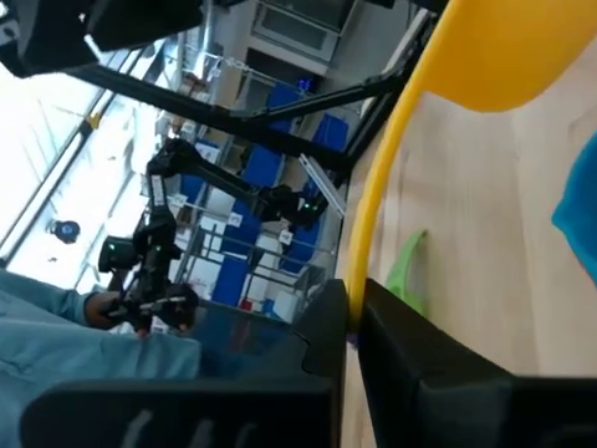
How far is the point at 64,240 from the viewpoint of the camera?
3620mm

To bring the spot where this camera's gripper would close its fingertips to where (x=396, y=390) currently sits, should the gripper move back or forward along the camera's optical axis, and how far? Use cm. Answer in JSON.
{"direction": "back", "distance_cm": 4.2}

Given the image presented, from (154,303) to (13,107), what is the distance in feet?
11.120

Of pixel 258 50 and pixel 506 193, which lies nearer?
pixel 506 193

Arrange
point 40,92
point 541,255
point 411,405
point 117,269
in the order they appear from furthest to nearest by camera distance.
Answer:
point 40,92, point 117,269, point 541,255, point 411,405

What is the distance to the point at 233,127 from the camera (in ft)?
2.567

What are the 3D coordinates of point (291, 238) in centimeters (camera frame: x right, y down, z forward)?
(-6.5, 14.2, 398.4)

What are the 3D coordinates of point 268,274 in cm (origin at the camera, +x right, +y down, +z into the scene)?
(-29.0, 48.4, 388.2)

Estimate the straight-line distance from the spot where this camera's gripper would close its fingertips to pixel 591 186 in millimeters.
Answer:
127

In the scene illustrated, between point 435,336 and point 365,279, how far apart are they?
0.029m

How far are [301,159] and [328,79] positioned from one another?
4.391 meters

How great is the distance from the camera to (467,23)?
0.313 feet

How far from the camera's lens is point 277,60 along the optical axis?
4.817 metres

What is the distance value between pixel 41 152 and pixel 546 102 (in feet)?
13.507

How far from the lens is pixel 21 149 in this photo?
3.440 metres

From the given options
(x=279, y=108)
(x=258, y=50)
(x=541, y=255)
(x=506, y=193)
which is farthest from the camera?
(x=258, y=50)

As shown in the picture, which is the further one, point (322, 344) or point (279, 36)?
point (279, 36)

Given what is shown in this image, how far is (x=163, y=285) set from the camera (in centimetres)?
81.3

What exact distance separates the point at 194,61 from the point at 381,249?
429.2 cm

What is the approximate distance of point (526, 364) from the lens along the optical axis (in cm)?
23.8

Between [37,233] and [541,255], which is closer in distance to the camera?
[541,255]

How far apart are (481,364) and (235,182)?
1045 mm

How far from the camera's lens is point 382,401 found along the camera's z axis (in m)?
0.075

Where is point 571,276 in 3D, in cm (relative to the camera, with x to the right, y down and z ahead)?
(15.7, 3.0, 22.7)

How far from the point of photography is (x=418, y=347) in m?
0.067

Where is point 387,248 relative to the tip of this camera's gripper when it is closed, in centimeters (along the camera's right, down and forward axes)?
(10.0, 1.1, 40.1)

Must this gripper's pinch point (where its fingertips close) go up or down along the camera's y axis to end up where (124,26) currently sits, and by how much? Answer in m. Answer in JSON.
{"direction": "up", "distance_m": 0.115}
